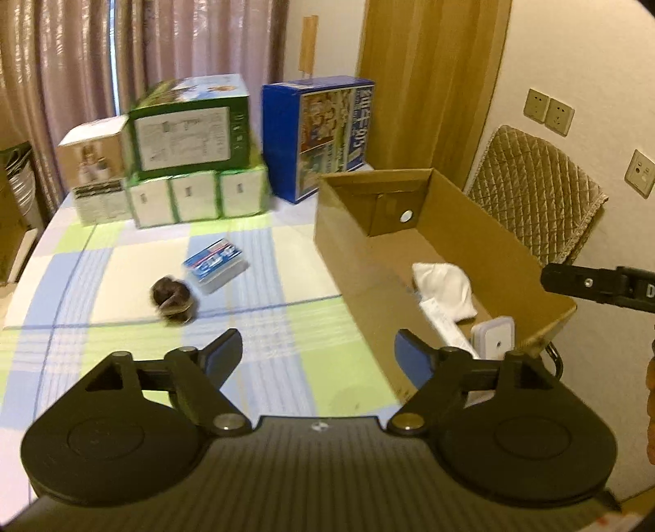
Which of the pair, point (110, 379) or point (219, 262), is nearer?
point (110, 379)

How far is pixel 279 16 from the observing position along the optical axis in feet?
3.54

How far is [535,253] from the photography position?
2.295ft

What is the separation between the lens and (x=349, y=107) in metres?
0.60

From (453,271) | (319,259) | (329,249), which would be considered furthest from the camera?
(319,259)

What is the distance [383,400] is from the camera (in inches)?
12.65

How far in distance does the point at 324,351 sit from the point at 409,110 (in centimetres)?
71.1

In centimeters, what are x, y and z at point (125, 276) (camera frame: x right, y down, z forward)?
(-31.2, 2.6, 42.0)

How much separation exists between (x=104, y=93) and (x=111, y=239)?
1.11 metres

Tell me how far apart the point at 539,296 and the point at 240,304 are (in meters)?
0.41

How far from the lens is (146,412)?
5.6 cm

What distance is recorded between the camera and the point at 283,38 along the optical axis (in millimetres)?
1166

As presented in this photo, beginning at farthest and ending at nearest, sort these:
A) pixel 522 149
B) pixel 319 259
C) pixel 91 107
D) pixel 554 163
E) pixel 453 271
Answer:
1. pixel 91 107
2. pixel 522 149
3. pixel 554 163
4. pixel 319 259
5. pixel 453 271

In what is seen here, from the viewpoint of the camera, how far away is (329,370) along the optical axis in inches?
13.71

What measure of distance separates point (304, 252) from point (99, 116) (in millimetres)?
1382

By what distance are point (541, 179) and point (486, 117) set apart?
12.91 inches

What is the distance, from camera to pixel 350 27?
2.056 ft

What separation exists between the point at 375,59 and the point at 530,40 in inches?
21.01

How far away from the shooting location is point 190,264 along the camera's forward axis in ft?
1.35

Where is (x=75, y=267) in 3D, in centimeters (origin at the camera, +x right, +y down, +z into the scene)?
(-43.0, 1.4, 41.4)

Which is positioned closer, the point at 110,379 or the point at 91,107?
the point at 110,379

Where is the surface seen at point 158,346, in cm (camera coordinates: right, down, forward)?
(-20.6, 11.1, 34.2)

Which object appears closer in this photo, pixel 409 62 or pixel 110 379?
pixel 110 379
